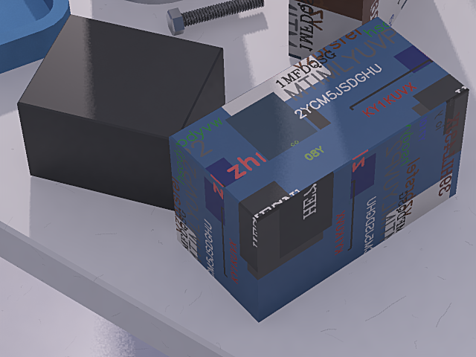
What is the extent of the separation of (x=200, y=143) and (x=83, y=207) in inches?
3.84

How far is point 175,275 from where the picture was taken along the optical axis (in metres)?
0.713

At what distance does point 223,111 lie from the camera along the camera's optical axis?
2.232 feet

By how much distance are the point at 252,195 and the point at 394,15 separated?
0.681ft

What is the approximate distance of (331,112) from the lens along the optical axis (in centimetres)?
67.8

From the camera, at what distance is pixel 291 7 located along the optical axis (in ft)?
2.555

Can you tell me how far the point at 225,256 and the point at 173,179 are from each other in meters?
0.042

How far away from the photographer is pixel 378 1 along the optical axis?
2.552 ft

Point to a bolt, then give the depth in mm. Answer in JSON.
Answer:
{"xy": [207, 13], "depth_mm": 816}

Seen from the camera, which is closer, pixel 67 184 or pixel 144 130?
pixel 144 130

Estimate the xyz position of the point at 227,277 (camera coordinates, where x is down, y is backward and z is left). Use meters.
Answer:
(0.044, -0.696, 0.005)

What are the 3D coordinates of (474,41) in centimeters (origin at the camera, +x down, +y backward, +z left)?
(-7.2, -81.0, -12.4)

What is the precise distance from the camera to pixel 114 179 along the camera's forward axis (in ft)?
2.410

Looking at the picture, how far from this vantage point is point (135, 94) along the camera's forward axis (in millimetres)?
718

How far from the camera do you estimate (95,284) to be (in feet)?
2.345

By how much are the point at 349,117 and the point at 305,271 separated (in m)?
0.072

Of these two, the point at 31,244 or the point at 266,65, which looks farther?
the point at 266,65

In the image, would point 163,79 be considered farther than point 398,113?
Yes
